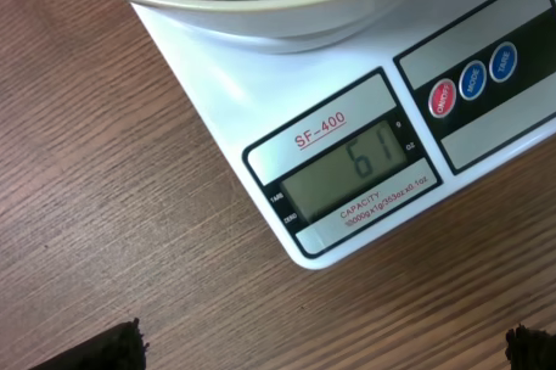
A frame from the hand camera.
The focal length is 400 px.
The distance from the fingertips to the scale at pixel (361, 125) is 9.6 cm.
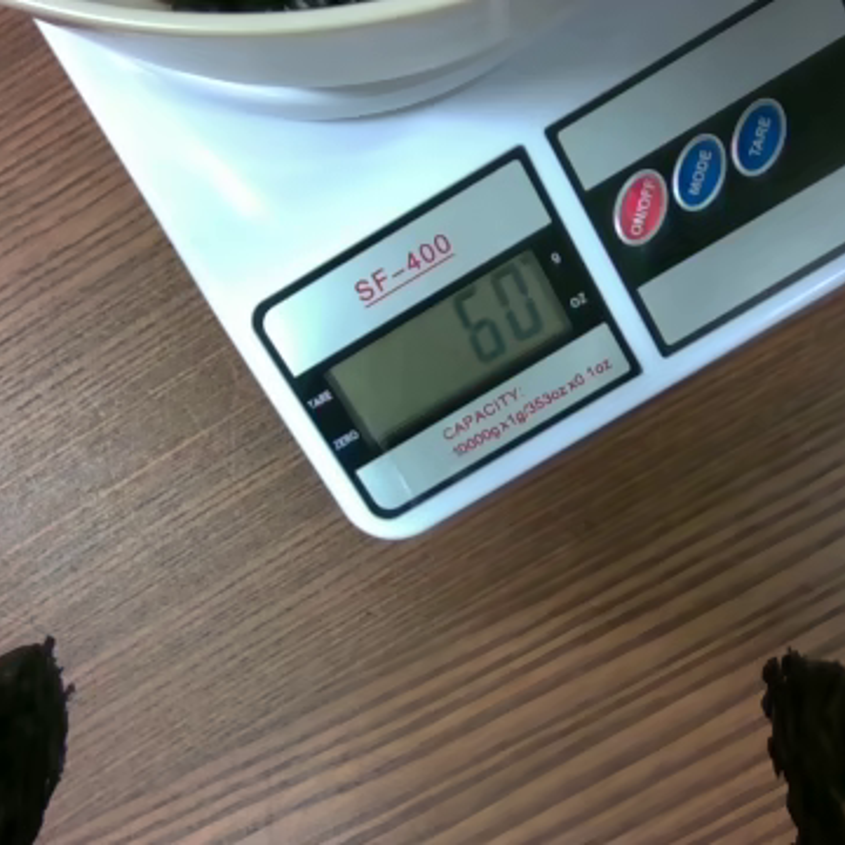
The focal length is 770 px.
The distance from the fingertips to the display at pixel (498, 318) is 9.0 cm.
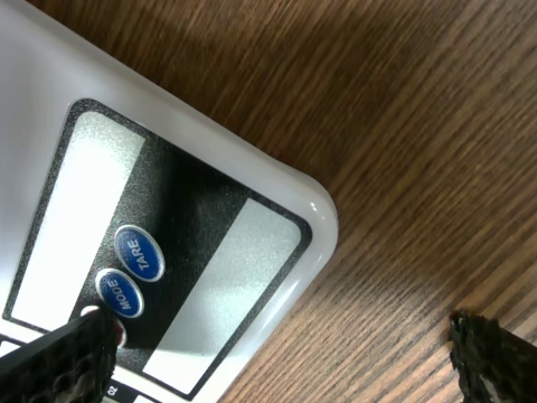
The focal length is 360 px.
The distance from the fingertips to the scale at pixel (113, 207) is 5.3 cm.
